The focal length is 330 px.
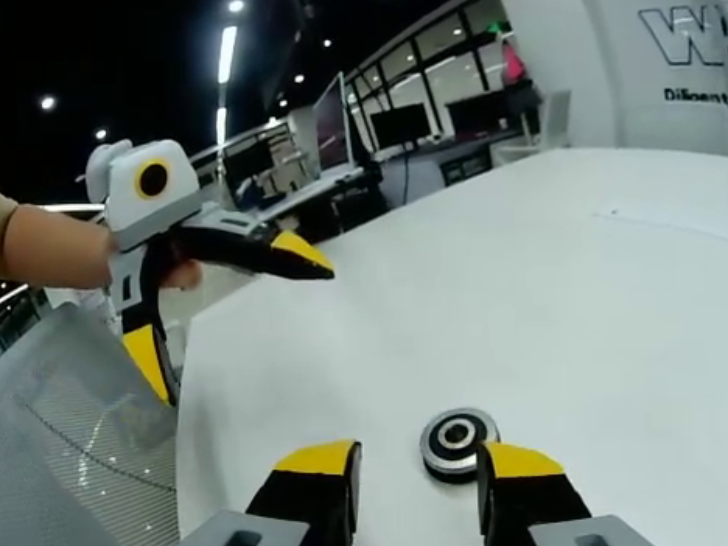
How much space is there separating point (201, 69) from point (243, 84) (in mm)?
821

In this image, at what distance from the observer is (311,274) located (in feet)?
0.71

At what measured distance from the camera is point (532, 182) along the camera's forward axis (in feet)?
1.98

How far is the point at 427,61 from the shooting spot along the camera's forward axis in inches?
133.00

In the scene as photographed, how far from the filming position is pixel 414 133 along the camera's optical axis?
2561 millimetres

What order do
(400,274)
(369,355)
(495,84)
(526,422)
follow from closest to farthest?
1. (526,422)
2. (369,355)
3. (400,274)
4. (495,84)

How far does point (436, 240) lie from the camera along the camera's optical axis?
473 millimetres

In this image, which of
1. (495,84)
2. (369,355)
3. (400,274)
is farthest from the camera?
(495,84)

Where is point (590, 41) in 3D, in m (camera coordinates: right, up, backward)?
(1.335, 1.506, -1.314)

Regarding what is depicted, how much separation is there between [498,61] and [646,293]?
342.3 cm

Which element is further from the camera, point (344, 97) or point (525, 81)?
point (525, 81)

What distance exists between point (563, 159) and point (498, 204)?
1.397 ft

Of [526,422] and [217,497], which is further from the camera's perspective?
[217,497]

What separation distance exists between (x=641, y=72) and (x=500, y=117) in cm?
120.4

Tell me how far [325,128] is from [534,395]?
846 mm

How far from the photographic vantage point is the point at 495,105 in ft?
7.79

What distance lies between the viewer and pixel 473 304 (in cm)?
28.8

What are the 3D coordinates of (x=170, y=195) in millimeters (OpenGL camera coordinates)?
(-141, 55, -203)

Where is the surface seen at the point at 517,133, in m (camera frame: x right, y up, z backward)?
(1.033, 0.996, -1.968)

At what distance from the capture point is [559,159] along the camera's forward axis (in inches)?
29.68

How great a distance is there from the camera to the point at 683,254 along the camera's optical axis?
21.3 centimetres

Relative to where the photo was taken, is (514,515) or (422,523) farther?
(422,523)

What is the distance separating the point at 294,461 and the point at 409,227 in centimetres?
51.5
